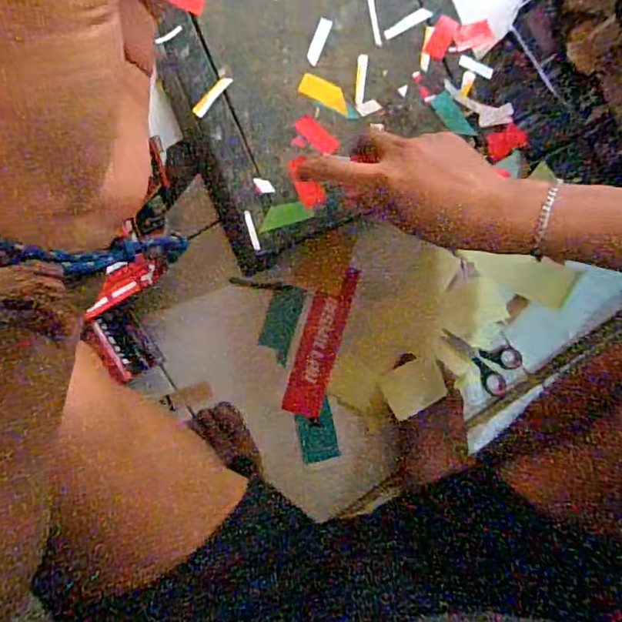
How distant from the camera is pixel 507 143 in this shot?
52.8 centimetres

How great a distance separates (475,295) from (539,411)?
274 millimetres

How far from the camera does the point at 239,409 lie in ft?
2.282

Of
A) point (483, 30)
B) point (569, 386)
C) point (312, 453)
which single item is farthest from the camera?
point (312, 453)

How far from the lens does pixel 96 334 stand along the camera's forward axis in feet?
1.806

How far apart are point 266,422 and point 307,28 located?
17.67 inches

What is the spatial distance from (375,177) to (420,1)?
220 mm

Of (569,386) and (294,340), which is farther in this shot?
(294,340)

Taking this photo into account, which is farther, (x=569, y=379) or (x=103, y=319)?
(x=103, y=319)

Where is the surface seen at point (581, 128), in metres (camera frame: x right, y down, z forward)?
(0.299, -0.201, 0.612)

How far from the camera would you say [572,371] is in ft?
1.533

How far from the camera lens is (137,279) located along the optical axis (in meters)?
0.568

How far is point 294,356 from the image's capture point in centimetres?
71.1

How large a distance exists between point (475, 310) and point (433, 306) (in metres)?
0.058

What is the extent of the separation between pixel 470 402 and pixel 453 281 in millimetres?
164

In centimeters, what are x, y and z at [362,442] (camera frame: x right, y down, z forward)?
(6.6, 16.8, 70.7)

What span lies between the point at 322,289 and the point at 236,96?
27.9 centimetres

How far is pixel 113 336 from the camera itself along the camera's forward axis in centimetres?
56.5

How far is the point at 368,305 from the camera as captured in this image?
2.351 ft

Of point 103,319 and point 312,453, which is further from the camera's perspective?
point 312,453

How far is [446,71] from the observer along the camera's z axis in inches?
20.44

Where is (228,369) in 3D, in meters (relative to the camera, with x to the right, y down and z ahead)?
(-0.103, 0.074, 0.692)

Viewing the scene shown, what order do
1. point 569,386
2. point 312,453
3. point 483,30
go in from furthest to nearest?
1. point 312,453
2. point 483,30
3. point 569,386
